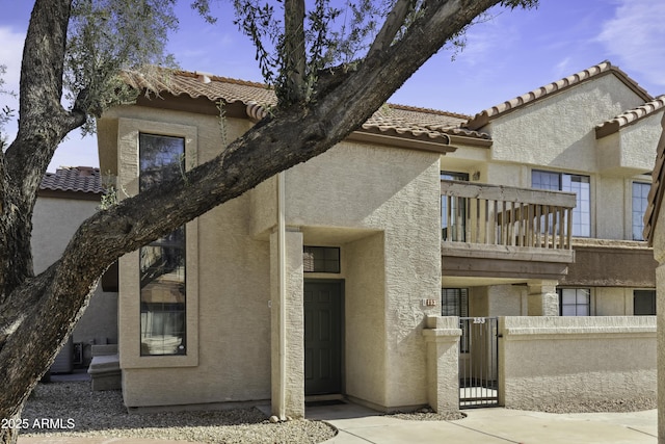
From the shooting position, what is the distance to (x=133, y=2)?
7523mm

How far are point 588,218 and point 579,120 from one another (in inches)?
95.9

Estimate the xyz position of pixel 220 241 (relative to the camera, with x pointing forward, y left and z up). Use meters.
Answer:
(11.42, 1.91, -0.34)

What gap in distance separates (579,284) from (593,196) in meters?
2.60

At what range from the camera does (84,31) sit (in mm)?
7113

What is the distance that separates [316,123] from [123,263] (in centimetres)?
694

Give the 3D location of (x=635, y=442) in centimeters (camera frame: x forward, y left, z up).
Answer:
(922, -418, -304)

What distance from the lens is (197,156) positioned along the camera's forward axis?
1130 centimetres

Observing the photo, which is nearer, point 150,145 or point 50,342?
point 50,342

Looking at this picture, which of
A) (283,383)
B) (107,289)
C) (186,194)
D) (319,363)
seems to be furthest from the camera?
(107,289)

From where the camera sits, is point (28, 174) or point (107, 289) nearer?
point (28, 174)

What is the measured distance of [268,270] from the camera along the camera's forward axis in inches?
461

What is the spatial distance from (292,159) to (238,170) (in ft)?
1.30

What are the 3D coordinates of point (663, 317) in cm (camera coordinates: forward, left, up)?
(432, -214, -62)

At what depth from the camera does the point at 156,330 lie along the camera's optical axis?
1092cm

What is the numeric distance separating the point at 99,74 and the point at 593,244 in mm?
11794

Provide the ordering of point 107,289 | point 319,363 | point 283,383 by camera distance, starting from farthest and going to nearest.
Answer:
1. point 107,289
2. point 319,363
3. point 283,383

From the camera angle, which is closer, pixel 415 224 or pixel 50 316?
pixel 50 316

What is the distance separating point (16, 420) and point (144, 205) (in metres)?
2.08

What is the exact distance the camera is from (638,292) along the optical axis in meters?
16.5

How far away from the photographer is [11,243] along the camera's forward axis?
204 inches

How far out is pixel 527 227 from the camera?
42.0 ft

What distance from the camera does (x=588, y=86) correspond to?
54.9 ft
